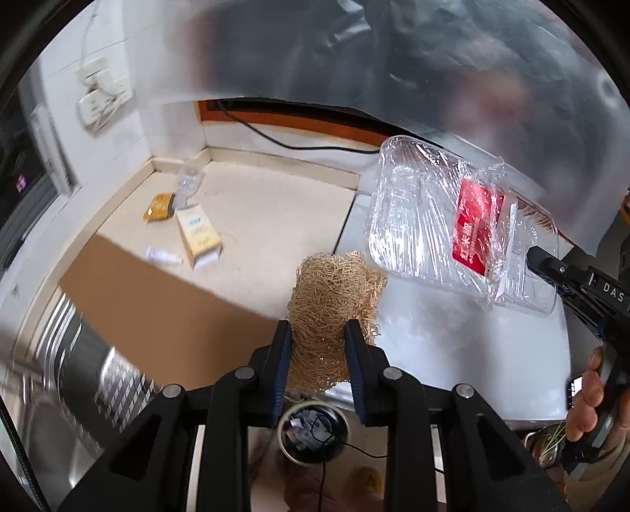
How big is the depth gap between the spot at pixel (364, 470) and the spot at pixel (305, 288)?
Answer:
59 cm
How big is the depth gap between the spot at pixel (158, 163) and the spot at pixel (516, 319)?
Answer:
17 cm
How big is the depth gap between the spot at pixel (295, 217) and the spot at pixel (400, 396)?
Answer:
37 cm
Estimate depth: the spot at pixel (274, 382).
Answer:
8 cm
Estimate how far the spot at pixel (295, 217) lies from the spot at pixel (516, 319) in the physical scene.
Answer:
48 cm
Now find how far the spot at pixel (274, 382) is from the spot at pixel (305, 288).
Answer:
5 cm
How distant is the spot at pixel (400, 396) from the spot at pixel (158, 163)?
Answer:
70 cm
